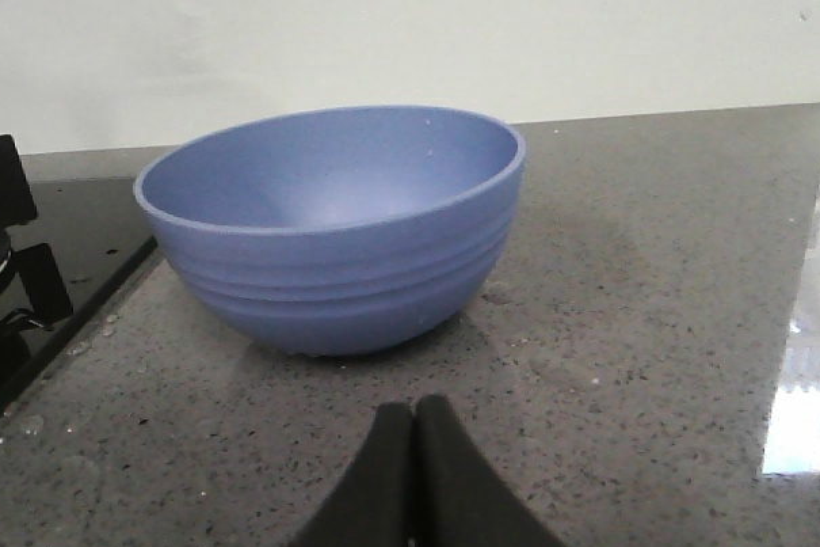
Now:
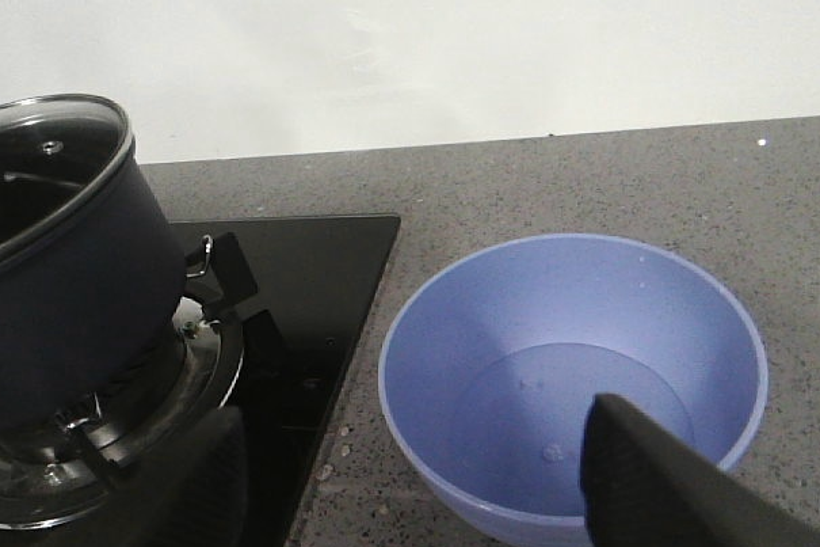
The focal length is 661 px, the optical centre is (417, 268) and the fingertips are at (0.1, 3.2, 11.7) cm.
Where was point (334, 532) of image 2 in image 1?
[75, 391]
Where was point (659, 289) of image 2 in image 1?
[447, 154]
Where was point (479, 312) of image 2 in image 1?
[263, 182]
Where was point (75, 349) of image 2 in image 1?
out of view
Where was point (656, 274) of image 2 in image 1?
[444, 138]
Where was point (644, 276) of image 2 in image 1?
[431, 142]
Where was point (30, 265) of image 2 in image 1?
out of view
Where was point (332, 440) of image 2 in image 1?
[95, 326]
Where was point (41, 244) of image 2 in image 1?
out of view
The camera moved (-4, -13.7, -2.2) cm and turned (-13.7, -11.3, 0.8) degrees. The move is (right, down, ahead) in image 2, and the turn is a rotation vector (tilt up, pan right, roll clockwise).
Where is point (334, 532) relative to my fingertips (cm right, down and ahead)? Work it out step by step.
Match in image 1: (75, 391)
Lens distortion: small
Without the rotation = (75, 391) rotated by (13.7, 11.3, -0.8) degrees = (231, 231)
Disparity in y = 231 - 532 = -301 px
Pixels from centre = 231 - 268 = -37 px
Depth = (focal length * move down - pixels from centre * move ahead) / disparity = (661 * (-13.7) - (-37) * (-2.2)) / (-301) = (-9055.7 - 81.4) / (-301) = -9137.1 / (-301) = 30.4 cm
Right of the camera = (x - centre x) * depth / focal length = (334 - 417) * 30.4 / 661 = -3.8 cm
Down from the camera = (y - centre y) * depth / focal length = (532 - 268) * 30.4 / 661 = 12.1 cm
From the fingertips = (right, down, depth) - fingertips = (-3.8, 12.1, 30.4) - (0.1, 3.2, 11.7) = (-3.9, 8.9, 18.7) cm
Between the fingers? no
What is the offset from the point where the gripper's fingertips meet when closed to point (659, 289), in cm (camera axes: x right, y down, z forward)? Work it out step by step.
Match in image 1: (447, 154)
Lens distortion: small
Without the rotation = (447, 154) rotated by (13.7, 11.3, -0.8) degrees = (586, -28)
Disparity in y = -28 - 289 = -317 px
Pixels from centre = -28 - 268 = -296 px
Depth = (focal length * move down - pixels from centre * move ahead) / disparity = (661 * (-13.7) - (-296) * (-2.2)) / (-317) = (-9055.7 - 651.2) / (-317) = -9706.9 / (-317) = 30.6 cm
Right of the camera = (x - centre x) * depth / focal length = (659 - 417) * 30.6 / 661 = 11.2 cm
Down from the camera = (y - centre y) * depth / focal length = (289 - 268) * 30.6 / 661 = 1.0 cm
From the fingertips = (right, down, depth) - fingertips = (11.2, 1.0, 30.6) - (0.1, 3.2, 11.7) = (11.1, -2.2, 18.9) cm
Between the fingers? no
